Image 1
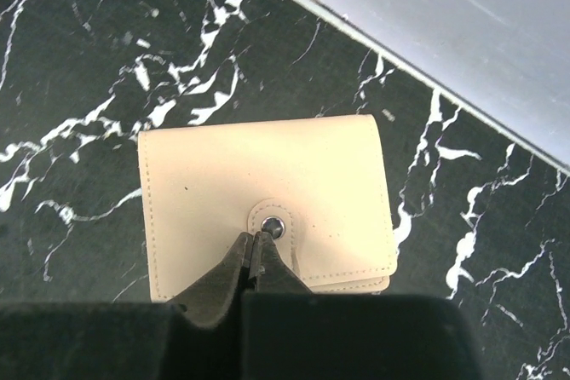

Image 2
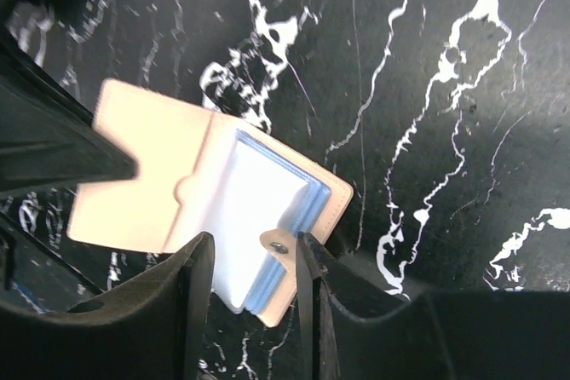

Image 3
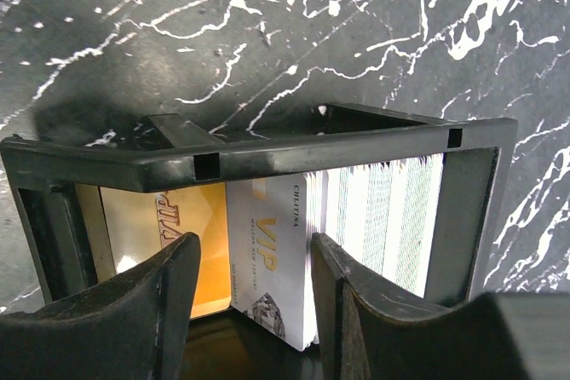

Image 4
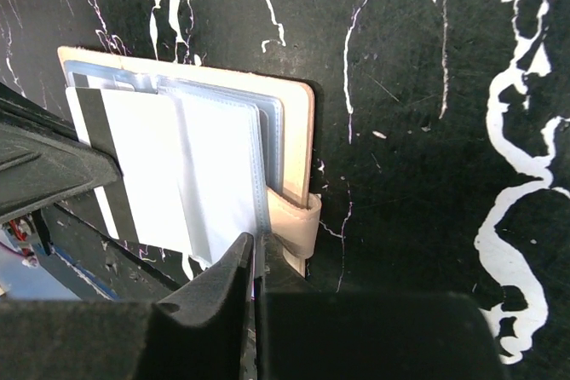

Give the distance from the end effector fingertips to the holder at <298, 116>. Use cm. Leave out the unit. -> 5.3
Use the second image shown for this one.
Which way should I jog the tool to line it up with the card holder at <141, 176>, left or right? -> left
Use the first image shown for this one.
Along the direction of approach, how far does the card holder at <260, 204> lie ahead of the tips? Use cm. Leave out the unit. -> 1.2
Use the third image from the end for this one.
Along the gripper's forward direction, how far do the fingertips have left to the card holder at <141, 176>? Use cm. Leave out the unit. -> 6.1
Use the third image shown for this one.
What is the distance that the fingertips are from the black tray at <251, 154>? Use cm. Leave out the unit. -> 4.9
